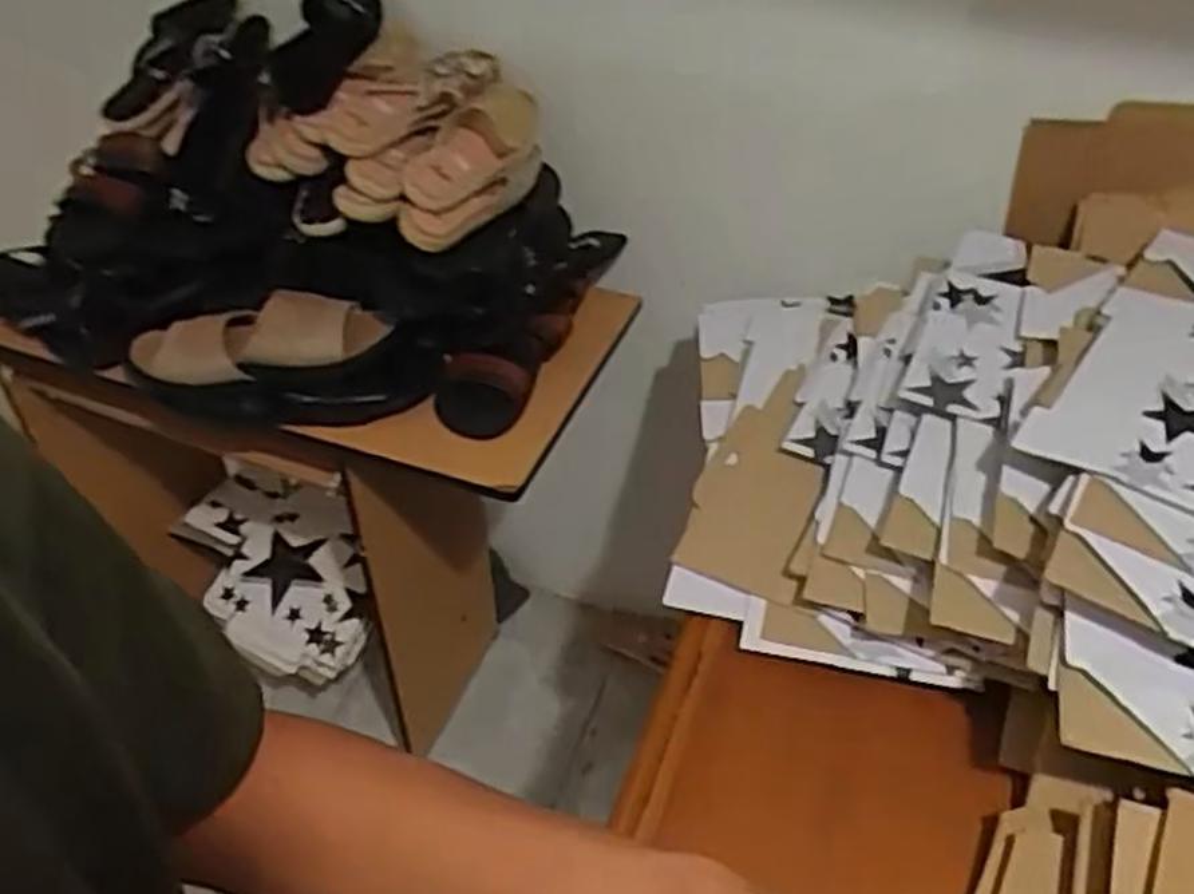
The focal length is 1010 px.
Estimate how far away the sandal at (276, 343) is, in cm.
113.7
